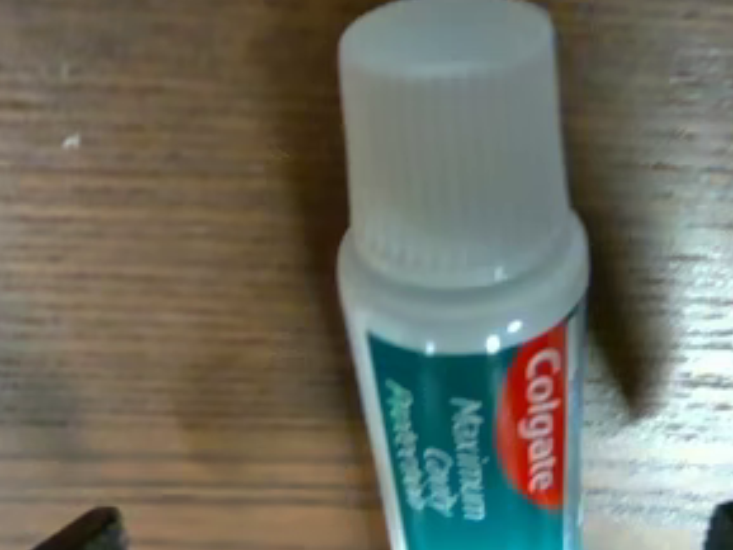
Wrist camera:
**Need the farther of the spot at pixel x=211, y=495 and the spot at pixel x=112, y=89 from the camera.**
spot at pixel x=211, y=495

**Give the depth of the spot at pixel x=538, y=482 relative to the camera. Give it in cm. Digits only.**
7.7

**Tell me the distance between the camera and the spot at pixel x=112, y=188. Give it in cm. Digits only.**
8.3

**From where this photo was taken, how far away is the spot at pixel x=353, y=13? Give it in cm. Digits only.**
7.2

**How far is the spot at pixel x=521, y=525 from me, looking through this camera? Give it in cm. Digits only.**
8.0

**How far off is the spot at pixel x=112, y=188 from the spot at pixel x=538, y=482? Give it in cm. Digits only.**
5.0

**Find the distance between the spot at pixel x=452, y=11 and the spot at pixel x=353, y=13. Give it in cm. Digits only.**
1.2

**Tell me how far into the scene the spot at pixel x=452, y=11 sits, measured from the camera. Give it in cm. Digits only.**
6.3

